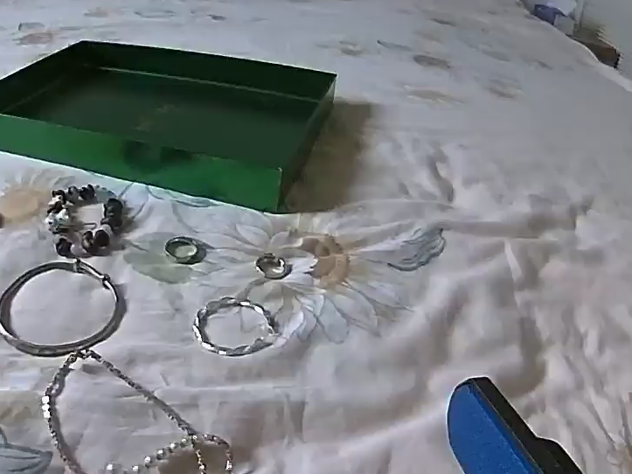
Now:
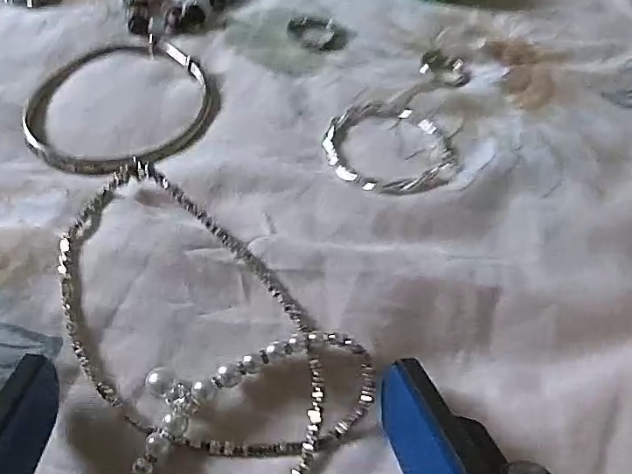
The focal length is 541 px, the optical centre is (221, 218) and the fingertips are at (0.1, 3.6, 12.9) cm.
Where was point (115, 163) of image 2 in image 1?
[65, 348]
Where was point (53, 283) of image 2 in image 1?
[42, 422]
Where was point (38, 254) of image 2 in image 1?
[29, 405]
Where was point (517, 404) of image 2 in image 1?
[322, 462]
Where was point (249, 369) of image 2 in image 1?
[162, 457]
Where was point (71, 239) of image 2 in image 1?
[49, 396]
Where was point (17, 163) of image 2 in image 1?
out of view
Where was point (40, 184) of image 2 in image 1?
[20, 363]
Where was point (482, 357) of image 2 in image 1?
[299, 440]
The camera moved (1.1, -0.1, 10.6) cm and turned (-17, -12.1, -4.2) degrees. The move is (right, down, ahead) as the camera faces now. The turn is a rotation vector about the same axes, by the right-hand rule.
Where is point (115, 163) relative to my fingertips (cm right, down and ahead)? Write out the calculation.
In image 1: (65, 348)
Lens distortion: too large to triangulate
Estimated depth ≈ 17.0 cm
Right of the camera = (x - centre x) * depth / focal length = (115 - 221) * 17.0 / 541 = -3.3 cm
Down from the camera = (y - centre y) * depth / focal length = (163 - 218) * 17.0 / 541 = -1.7 cm
Offset = (right, down, depth) - fingertips = (-3.3, -1.7, 17.0) - (0.1, 3.6, 12.9) = (-3.4, -5.3, 4.1) cm
Between the fingers? no
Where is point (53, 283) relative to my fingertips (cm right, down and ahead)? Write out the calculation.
In image 1: (42, 422)
Lens distortion: too large to triangulate
Estimated depth ≈ 13.7 cm
Right of the camera ≈ -4.4 cm
Down from the camera ≈ 1.7 cm
Offset = (right, down, depth) - fingertips = (-4.4, 1.7, 13.7) - (0.1, 3.6, 12.9) = (-4.5, -1.9, 0.8) cm
Between the fingers? maybe
